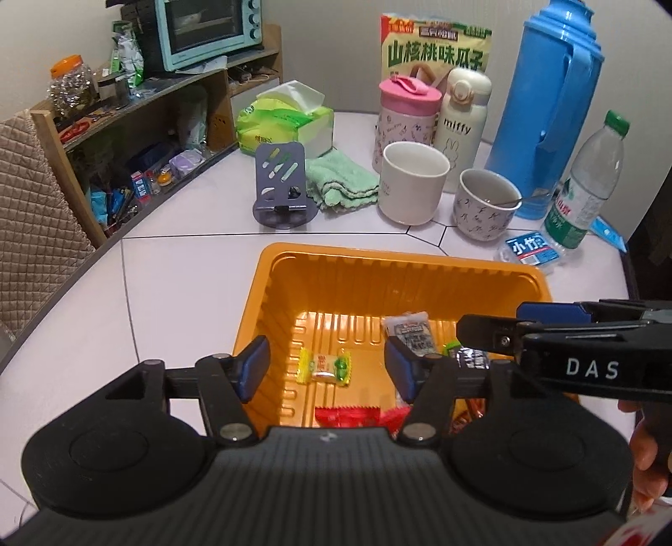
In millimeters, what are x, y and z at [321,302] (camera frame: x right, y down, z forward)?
(-6, 36, 302)

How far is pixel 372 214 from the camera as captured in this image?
413mm

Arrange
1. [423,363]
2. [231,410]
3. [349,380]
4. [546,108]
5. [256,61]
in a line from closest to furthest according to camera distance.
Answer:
[231,410], [423,363], [349,380], [546,108], [256,61]

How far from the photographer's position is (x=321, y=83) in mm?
1081

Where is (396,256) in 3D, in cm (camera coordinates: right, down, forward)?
(6.0, -0.8, 27.2)

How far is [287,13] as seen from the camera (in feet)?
2.937

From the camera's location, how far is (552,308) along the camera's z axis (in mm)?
161

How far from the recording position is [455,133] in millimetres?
378

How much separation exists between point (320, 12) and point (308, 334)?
112.4cm

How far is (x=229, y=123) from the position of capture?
1.000 m

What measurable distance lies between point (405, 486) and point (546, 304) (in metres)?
0.177

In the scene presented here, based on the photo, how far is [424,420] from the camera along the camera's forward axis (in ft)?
0.213

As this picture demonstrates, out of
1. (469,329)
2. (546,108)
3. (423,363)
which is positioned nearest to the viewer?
(423,363)

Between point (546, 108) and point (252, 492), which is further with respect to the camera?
point (546, 108)

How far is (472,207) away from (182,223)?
1.236 ft

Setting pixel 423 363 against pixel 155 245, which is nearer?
pixel 423 363

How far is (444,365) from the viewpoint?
3.66 inches

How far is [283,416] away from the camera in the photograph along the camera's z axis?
24.0 cm

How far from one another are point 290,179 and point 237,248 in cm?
10.4

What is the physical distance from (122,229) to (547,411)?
498mm

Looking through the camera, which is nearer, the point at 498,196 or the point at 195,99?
the point at 498,196

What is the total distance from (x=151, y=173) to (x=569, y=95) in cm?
110.8

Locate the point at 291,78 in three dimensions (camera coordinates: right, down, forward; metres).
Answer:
(-0.147, -0.757, 1.105)
